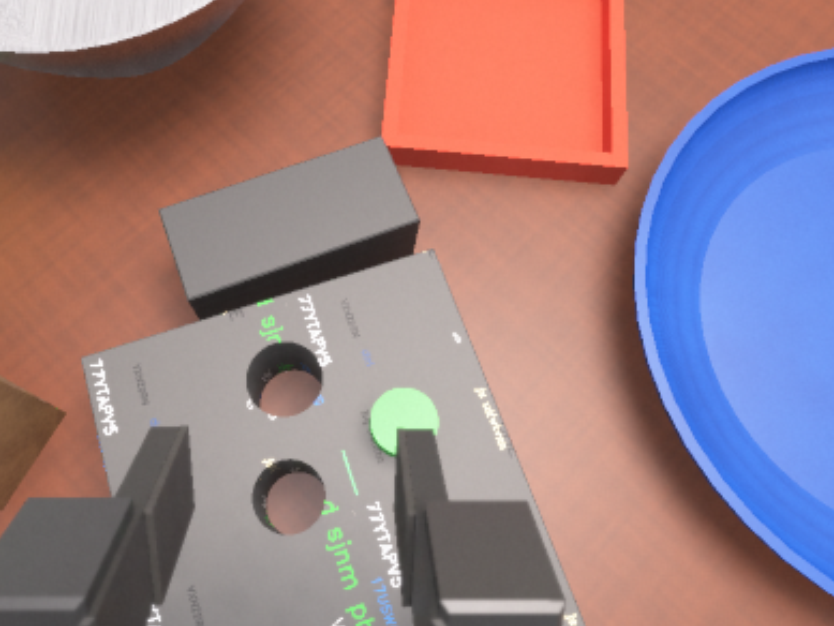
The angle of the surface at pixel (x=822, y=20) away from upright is 90 deg.
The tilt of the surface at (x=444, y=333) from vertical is 90 deg.
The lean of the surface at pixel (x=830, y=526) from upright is 67 deg.
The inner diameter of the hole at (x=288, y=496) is 0.021m.
